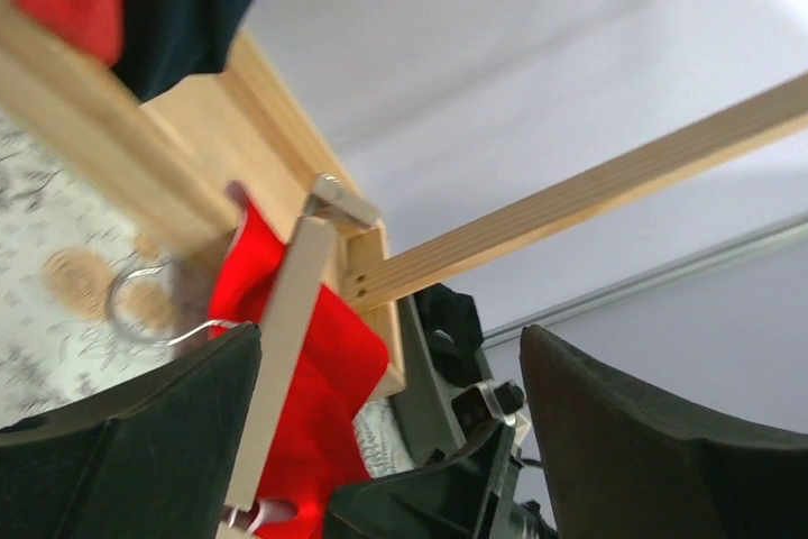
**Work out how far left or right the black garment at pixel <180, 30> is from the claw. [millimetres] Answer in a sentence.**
Centering the tool tip on the black garment at pixel <180, 30> calls for a sideways translation of 107mm to the left.

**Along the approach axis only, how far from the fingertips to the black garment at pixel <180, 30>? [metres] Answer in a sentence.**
The forward distance from the fingertips along the gripper's pointing direction to the black garment at pixel <180, 30> is 0.167m.

